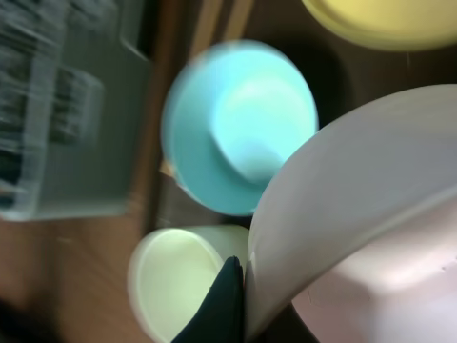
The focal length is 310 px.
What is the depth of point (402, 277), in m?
0.130
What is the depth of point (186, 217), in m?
0.292
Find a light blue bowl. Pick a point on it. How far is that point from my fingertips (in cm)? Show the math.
Where the fingertips would meet: at (243, 283), depth ~ 9.5 cm
Light blue bowl: at (239, 120), depth ~ 26.5 cm
Ahead = object depth - fingertip depth = 26.5 - 9.5 = 17.0 cm
Right of the fingertips ~ -0.4 cm
Down from the fingertips ~ -7.7 cm
Total distance = sqrt(ahead**2 + right**2 + down**2) = sqrt(17.0**2 + (-0.4)**2 + (-7.7)**2) = 18.7 cm
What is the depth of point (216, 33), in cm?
27.7
